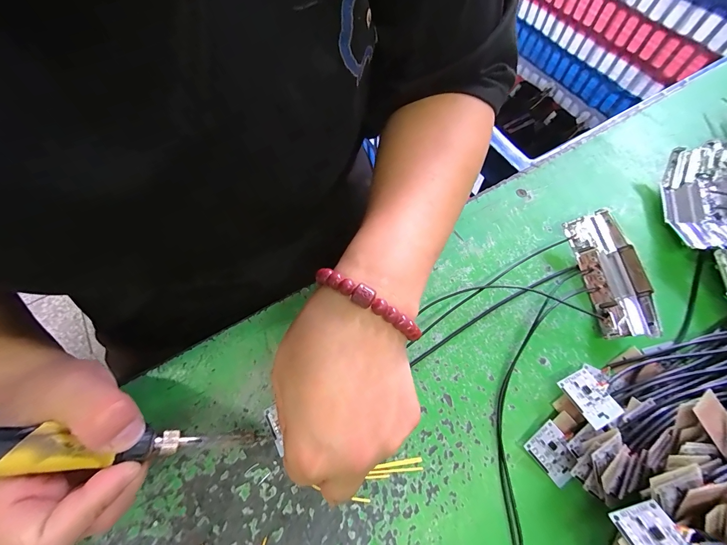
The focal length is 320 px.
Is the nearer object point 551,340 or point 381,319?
point 381,319

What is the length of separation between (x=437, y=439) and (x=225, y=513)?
14.1 cm

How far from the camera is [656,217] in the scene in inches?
11.02

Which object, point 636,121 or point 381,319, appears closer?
point 381,319

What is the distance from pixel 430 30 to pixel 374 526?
295mm

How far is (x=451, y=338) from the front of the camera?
238mm

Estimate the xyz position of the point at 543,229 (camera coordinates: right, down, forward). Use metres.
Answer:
(0.158, -0.037, 0.278)

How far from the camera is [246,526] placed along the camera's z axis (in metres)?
0.192

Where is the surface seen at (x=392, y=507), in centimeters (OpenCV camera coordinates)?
(1.8, 14.5, 19.5)

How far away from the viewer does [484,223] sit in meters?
0.282

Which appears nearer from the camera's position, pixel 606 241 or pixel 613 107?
pixel 606 241

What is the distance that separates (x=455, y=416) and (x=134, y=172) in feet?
0.810

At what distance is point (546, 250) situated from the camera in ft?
0.879

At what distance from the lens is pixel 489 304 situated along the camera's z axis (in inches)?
9.81

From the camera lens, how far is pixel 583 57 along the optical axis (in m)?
0.780

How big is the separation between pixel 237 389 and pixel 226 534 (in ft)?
0.271

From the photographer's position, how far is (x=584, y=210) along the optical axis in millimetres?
287

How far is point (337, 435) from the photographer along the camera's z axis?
0.470ft

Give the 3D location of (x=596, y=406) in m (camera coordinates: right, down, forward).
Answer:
(0.150, 0.086, 0.203)

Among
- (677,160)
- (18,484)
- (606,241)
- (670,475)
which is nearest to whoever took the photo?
(18,484)

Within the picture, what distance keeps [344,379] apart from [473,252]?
0.172 meters

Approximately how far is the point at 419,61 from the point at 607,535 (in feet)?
1.016

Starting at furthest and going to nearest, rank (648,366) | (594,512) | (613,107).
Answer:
(613,107) → (648,366) → (594,512)
